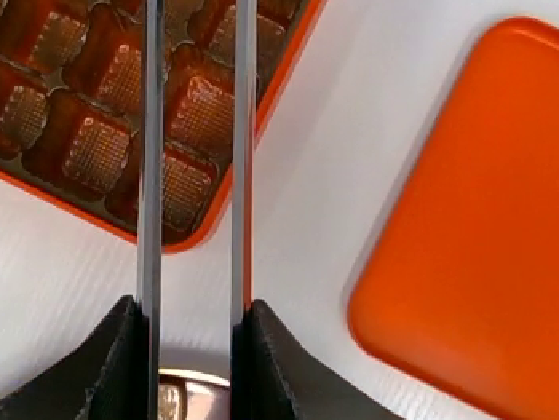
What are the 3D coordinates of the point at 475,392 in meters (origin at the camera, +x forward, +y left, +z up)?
(0.326, -0.099, -0.093)

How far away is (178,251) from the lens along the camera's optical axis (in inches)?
10.68

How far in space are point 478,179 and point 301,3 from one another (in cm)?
12.7

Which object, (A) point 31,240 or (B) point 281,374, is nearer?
(B) point 281,374

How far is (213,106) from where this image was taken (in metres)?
0.32

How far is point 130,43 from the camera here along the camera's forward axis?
317mm

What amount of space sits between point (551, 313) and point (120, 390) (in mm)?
285

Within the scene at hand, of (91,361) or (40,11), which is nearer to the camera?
(91,361)

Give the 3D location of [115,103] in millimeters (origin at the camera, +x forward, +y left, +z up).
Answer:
(318, 85, 55)

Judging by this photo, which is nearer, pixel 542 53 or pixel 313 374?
pixel 313 374

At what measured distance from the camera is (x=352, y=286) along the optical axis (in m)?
0.33

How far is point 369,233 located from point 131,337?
8.91 inches

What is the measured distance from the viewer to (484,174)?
33.0 centimetres

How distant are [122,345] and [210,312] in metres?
0.22

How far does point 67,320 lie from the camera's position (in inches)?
12.60

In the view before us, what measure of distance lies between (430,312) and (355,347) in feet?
0.14

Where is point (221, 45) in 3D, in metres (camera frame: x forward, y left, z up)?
(0.315, 0.030, 0.082)

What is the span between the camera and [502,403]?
1.072 feet

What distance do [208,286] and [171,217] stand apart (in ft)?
0.13

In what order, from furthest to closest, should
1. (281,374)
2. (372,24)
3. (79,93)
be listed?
(372,24)
(79,93)
(281,374)

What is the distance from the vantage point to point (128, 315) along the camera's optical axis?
0.13 meters

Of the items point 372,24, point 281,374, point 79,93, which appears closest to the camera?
point 281,374

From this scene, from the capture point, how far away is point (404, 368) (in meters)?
0.33
